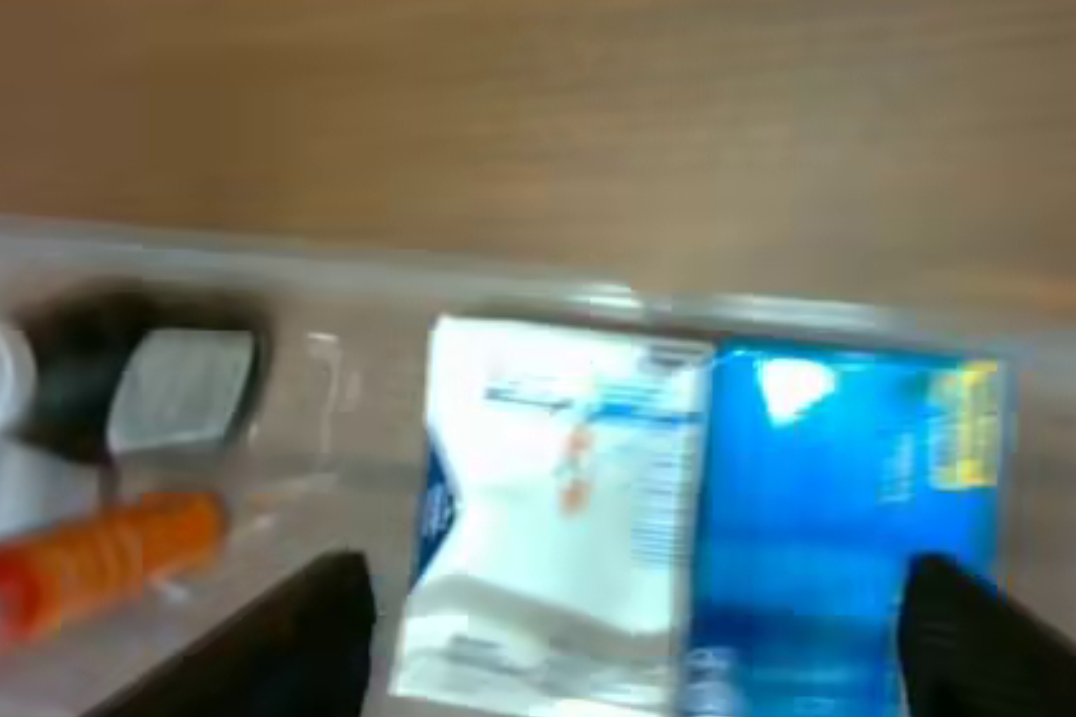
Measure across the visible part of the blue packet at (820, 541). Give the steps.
Real size ≈ 8.2 cm
Edge pixels: (696, 528), (995, 561)
Size in pixels = √((995 - 696)² + (561 - 528)²) = 301 px
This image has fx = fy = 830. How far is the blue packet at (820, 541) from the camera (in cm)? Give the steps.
Depth = focal length · real size / size in pixels = 830 · 8.2 / 301 = 22.6 cm
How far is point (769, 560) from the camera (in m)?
0.227
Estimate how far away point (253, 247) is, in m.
0.285
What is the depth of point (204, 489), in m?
0.281
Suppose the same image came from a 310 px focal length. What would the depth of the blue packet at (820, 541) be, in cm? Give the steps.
Depth = focal length · real size / size in pixels = 310 · 8.2 / 301 = 8.4 cm
